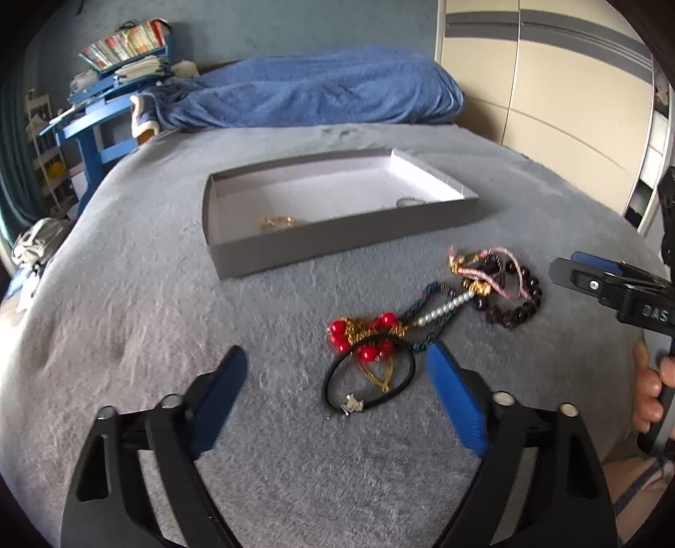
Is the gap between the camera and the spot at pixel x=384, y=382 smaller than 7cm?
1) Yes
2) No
2
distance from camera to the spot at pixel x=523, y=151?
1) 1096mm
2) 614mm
1
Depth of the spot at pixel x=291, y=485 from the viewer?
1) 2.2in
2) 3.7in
2
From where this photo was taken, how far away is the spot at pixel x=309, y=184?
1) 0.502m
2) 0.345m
2
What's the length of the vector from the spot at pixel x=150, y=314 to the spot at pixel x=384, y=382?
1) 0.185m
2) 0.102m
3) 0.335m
1
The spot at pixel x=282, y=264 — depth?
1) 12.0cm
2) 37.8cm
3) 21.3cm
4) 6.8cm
3
